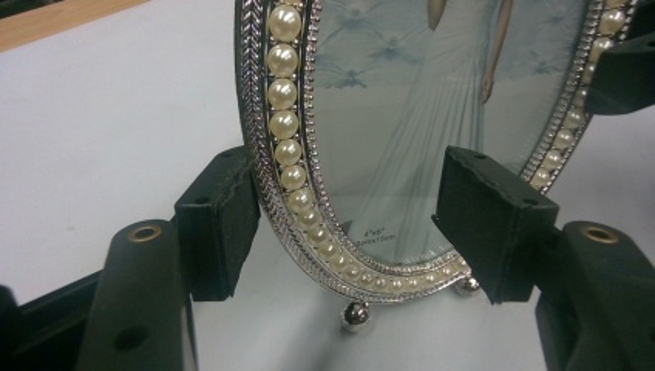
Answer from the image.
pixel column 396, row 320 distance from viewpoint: 0.144 m.
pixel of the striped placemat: Striped placemat not found.
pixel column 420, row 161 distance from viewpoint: 0.106 m.
